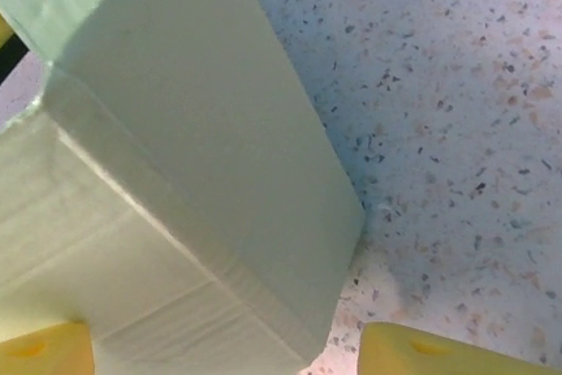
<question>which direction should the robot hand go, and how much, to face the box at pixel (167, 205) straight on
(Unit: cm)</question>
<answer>left 0.9 cm and up 3.2 cm</answer>
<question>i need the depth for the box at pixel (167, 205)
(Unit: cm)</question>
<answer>around 7.8 cm</answer>
